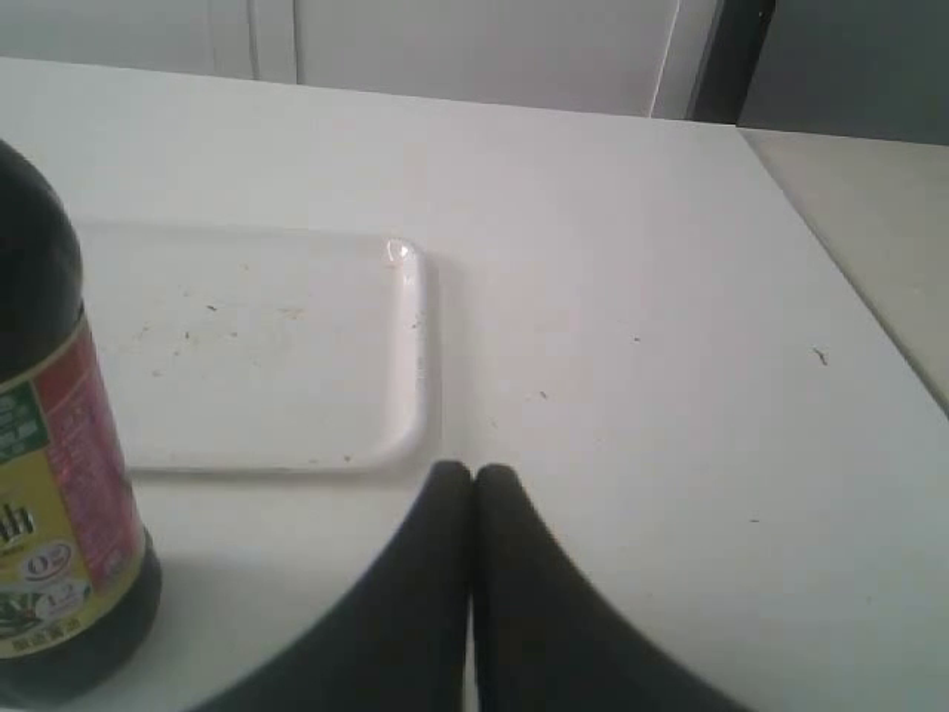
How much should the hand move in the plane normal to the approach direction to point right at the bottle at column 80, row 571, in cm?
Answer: It's 10.6 cm to the left and 6.2 cm down in the gripper's frame.
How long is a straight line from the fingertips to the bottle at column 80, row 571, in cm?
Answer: My estimate: 13.9 cm.
